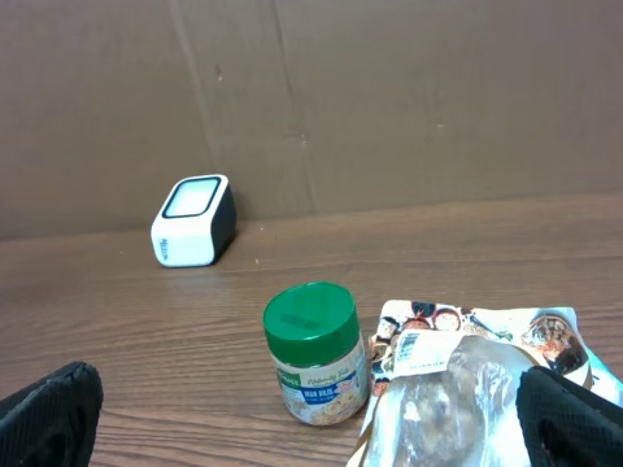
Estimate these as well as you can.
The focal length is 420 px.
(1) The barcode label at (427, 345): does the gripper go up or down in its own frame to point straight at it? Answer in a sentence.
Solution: Shift down.
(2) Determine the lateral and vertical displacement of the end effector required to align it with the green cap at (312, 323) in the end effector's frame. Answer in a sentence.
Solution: Move 0.5 centimeters left and 10.0 centimeters down.
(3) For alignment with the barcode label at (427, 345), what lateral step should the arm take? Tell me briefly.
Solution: 7.2 centimeters right, approximately.
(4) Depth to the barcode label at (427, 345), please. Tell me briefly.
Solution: Roughly 28.2 centimeters from the viewpoint.
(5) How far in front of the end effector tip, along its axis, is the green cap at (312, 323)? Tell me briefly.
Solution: 15.6 centimeters from the fingertips.
